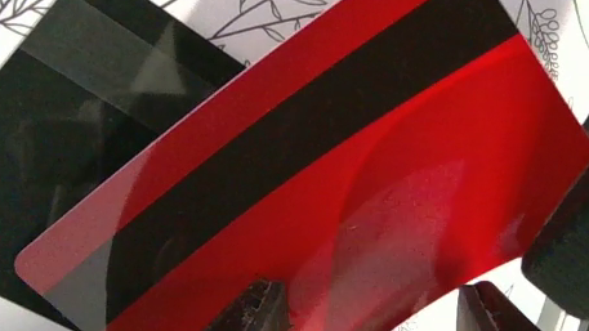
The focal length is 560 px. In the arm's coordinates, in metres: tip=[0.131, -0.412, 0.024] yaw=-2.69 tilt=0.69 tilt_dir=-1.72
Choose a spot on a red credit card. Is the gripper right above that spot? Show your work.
Red credit card: at (367, 173)
Where the gripper would land: (372, 310)
Gap right in the picture ≈ -0.004 m
Gap up in the picture ≈ 0.023 m
Picture right, in the arm's axes = (cos(yaw), sin(yaw)) = (cos(-2.69), sin(-2.69)) = (-0.900, -0.436)
Picture up, in the arm's axes = (-sin(yaw), cos(yaw)) = (0.436, -0.900)
Move = gap right × picture right + gap up × picture up = -0.004 × (-0.900, -0.436) + 0.023 × (0.436, -0.900) = (0.014, -0.019) m
Goal = tip + move = (0.131, -0.412) + (0.014, -0.019) = (0.145, -0.431) m
Length of the move = √(0.014² + (-0.019)²) = 0.024 m
Lined up (within 0.02 m)? 0.024 ≥ 0.02, so no
